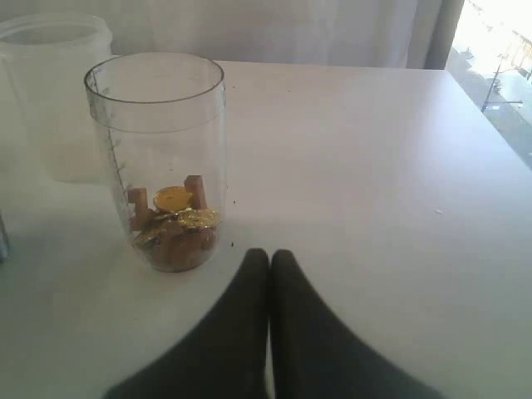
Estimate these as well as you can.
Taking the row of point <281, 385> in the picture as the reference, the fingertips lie above it.
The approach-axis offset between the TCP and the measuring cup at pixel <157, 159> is 15.0 cm.
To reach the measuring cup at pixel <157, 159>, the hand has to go left.
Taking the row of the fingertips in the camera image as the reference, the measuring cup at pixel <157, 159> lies above it.
